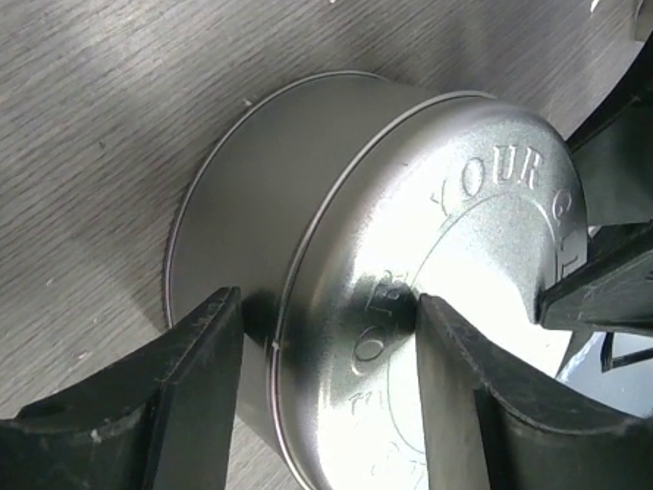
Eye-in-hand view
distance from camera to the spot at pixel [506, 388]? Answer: Its depth is about 3.3 in.
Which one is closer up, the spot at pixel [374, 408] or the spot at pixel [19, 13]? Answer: Closer: the spot at pixel [19, 13]
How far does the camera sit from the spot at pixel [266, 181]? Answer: It's roughly 6.1 in from the lens.
